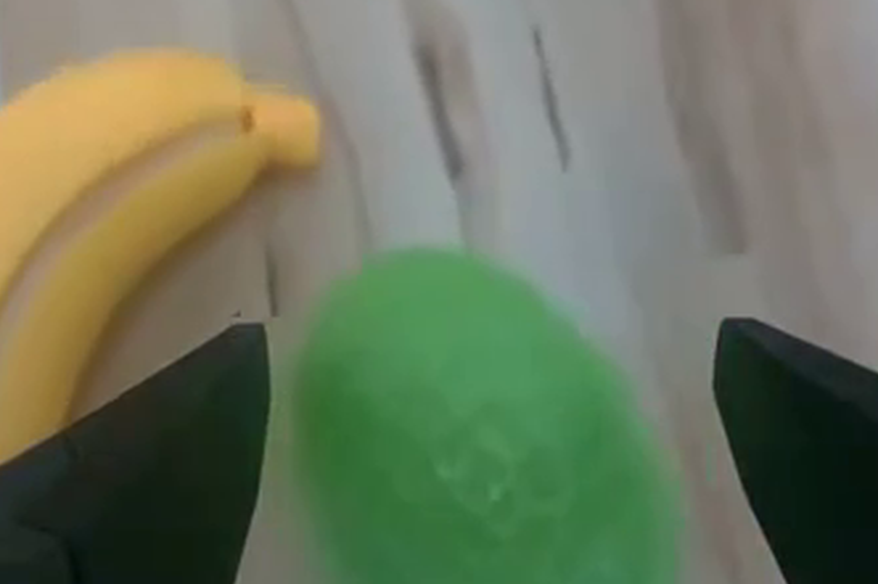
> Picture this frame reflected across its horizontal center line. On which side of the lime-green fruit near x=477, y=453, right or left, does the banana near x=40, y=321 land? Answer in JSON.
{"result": "left"}
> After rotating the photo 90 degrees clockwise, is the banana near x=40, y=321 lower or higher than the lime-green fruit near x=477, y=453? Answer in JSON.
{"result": "higher"}
